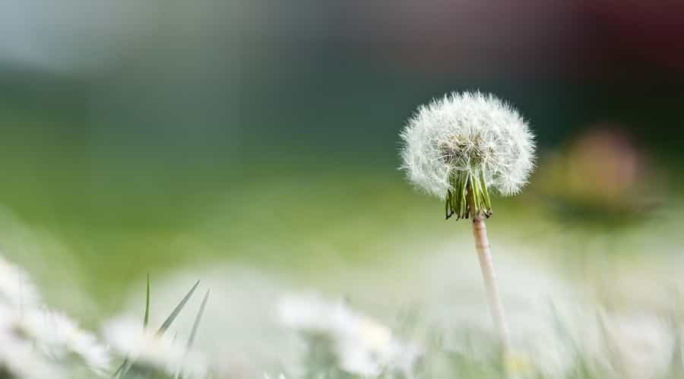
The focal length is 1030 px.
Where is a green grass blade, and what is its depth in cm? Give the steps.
Pixel: (197, 320)
Opposite edges: (188, 349), (209, 289)
Apparent span = √((209 − 188)² + (349 − 289)²) = 64 px
Physical span ≈ 1.9 cm
Distance = focal length × physical span ÷ apparent span = 1030 × 1.9 ÷ 64 = 30.6 cm
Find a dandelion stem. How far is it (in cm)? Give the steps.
Pixel: (489, 276)
Opposite edges: (470, 191), (507, 354)
Apparent span = √((507 − 470)² + (354 − 191)²) = 167 px
Physical span ≈ 5.1 cm
Distance = focal length × physical span ÷ apparent span = 1030 × 5.1 ÷ 167 = 31.5 cm
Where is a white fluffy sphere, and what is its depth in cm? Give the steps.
Pixel: (467, 143)
Opposite edges: (403, 142), (533, 146)
Apparent span = √((533 − 403)² + (146 − 142)²) = 130 px
Physical span ≈ 4.6 cm
Distance = focal length × physical span ÷ apparent span = 1030 × 4.6 ÷ 130 = 36.4 cm
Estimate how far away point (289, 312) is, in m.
0.33
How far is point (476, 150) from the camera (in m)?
0.35
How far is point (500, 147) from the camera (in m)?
0.36
